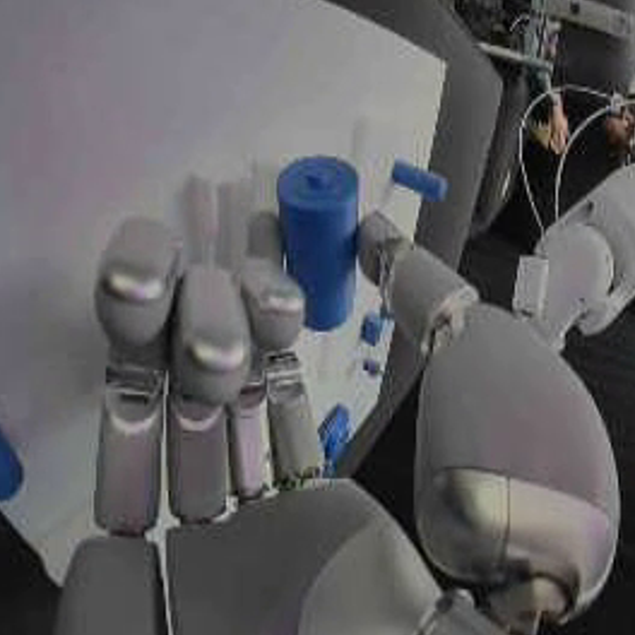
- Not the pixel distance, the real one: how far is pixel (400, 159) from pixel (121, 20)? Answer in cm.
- About 19 cm.
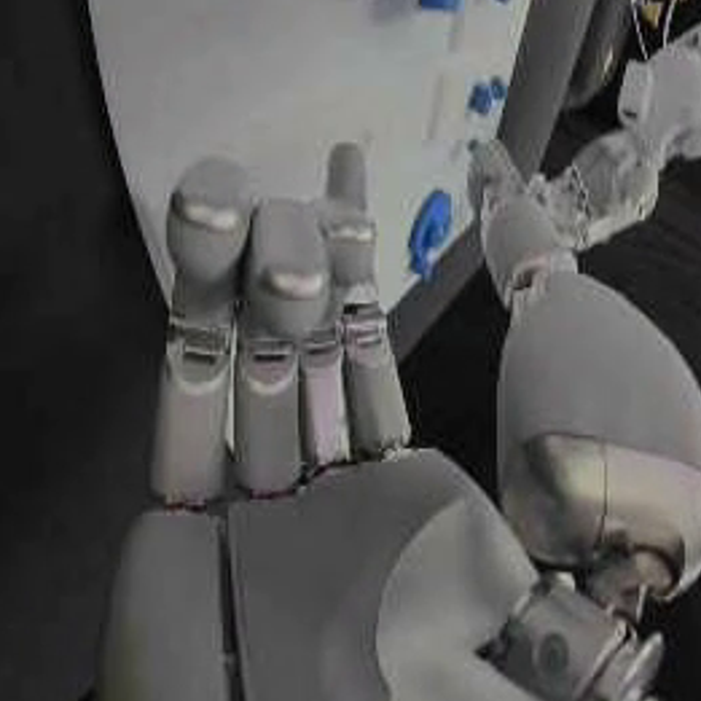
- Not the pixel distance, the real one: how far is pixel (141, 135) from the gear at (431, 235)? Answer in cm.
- About 27 cm.
